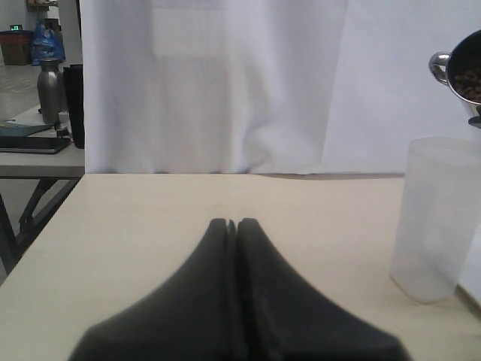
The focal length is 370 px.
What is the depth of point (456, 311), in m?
0.382
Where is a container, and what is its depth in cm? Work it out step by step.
Position in the image: (438, 219)
Edge pixels: (427, 302), (451, 138)
Span in the image = sqrt((451 - 427)^2 + (302 - 138)^2) = 166 px
Physical span: about 17.1 cm
Depth = focal length * physical span / span in the image = 370 * 17.1 / 166 = 38.1 cm
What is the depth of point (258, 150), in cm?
66.0
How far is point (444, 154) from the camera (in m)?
0.344
